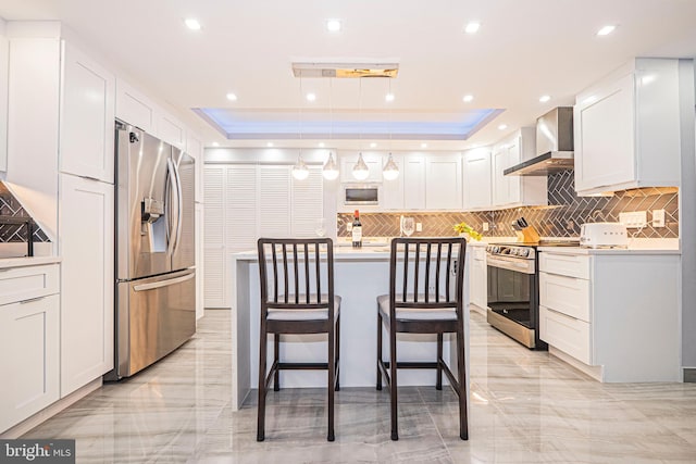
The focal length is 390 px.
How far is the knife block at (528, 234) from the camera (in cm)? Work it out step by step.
Edge pixels: (517, 236), (540, 236)
True size ≈ 29.0 cm
Apparent size = 540 - 517 = 23 px
Depth = focal length × true size / apparent size = 390 × 29.0 / 23 = 491.7 cm
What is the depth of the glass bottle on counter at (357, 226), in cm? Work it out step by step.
Edge pixels: (357, 209), (356, 248)
True size ≈ 31.0 cm
Apparent size = √((357 - 356)² + (248 - 209)²) = 39 px
Depth = focal length × true size / apparent size = 390 × 31.0 / 39 = 310.0 cm
